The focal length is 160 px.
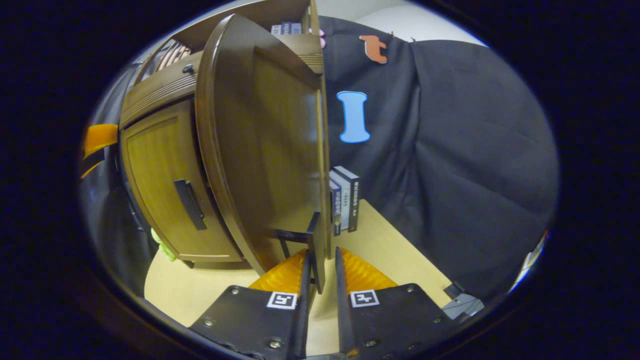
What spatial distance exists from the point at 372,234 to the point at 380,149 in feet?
1.605

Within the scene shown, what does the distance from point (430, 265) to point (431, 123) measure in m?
0.793

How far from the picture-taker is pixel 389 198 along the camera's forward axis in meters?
0.933

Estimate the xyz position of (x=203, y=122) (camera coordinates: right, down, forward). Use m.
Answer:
(-0.064, -0.038, 0.064)

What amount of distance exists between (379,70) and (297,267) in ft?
3.324

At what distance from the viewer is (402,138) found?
80.4cm

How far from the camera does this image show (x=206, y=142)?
0.069 metres

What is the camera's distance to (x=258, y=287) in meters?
0.075

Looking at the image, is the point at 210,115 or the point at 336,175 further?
the point at 336,175

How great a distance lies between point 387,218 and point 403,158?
462 mm

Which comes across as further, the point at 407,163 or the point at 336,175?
the point at 407,163

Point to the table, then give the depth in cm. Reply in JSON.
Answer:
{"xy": [400, 250], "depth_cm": 46.8}

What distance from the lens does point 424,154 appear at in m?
0.767

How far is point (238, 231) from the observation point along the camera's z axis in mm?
95

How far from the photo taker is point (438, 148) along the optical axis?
667 mm

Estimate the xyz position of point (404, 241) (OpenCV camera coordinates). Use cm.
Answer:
(31.1, 24.4, 50.8)

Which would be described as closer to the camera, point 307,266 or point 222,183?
point 222,183

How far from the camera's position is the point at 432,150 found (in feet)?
2.335
